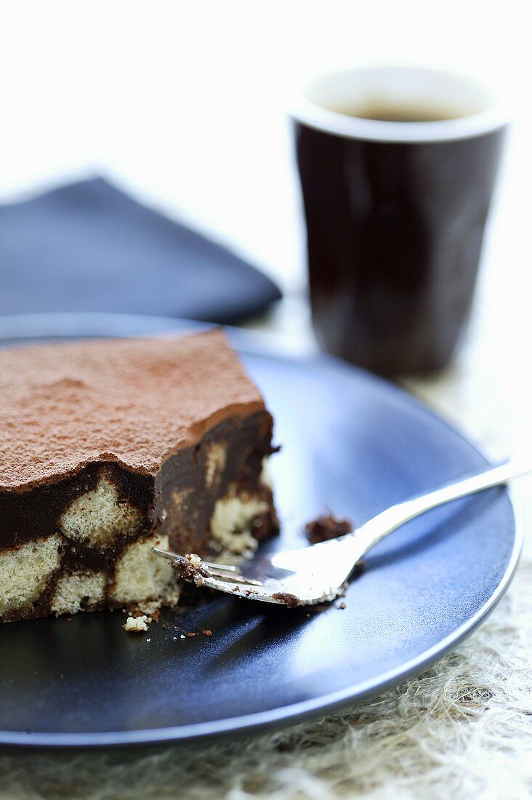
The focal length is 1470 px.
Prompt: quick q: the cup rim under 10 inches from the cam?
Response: No

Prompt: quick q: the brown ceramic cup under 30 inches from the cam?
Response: Yes

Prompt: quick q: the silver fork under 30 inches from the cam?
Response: Yes

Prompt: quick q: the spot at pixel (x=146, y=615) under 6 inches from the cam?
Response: No

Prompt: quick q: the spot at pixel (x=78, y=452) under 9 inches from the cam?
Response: No

